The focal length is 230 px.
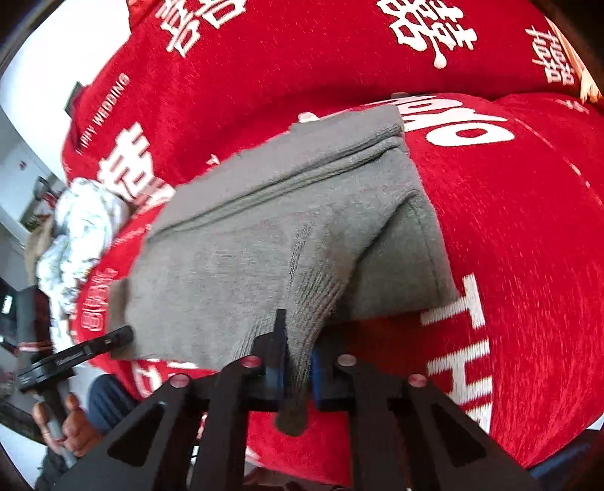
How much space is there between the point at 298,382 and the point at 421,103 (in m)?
0.41

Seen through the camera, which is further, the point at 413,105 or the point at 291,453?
the point at 413,105

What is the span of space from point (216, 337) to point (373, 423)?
142 mm

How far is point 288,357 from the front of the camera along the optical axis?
90mm

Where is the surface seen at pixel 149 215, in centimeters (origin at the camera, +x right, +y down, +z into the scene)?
(-42.8, -12.5, 57.2)

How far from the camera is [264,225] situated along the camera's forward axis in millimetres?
208

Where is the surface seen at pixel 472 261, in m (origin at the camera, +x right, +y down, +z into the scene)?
(0.109, 0.002, 0.114)

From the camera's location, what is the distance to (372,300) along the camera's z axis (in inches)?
4.79

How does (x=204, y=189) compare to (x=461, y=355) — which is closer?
(x=461, y=355)

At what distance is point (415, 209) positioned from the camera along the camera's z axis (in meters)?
0.10

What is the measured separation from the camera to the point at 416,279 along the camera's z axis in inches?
4.30

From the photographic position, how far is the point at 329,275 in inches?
4.30

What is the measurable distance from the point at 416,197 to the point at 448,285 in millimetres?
50

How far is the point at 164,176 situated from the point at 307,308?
640mm

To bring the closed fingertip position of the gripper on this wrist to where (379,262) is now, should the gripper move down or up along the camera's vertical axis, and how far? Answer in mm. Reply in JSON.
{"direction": "up", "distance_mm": 34}

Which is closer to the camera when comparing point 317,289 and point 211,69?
point 317,289

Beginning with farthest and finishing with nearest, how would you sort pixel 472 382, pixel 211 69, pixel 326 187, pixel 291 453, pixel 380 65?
pixel 211 69 → pixel 380 65 → pixel 326 187 → pixel 291 453 → pixel 472 382

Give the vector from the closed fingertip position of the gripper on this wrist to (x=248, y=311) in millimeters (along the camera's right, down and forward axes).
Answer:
(-35, 1, 29)

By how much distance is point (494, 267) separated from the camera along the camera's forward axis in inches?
4.10

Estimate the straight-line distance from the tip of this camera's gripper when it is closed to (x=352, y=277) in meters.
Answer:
0.04

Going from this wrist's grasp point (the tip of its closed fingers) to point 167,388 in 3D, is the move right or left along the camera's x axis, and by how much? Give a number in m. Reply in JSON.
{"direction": "left", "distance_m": 0.045}

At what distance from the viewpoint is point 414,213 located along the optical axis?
0.11 meters

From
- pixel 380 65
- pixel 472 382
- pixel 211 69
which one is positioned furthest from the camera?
pixel 211 69

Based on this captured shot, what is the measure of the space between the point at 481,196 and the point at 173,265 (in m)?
0.31

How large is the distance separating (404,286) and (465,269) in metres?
0.05

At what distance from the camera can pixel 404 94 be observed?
12.69 inches

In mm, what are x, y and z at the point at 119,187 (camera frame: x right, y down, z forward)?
(-614, -245, 608)
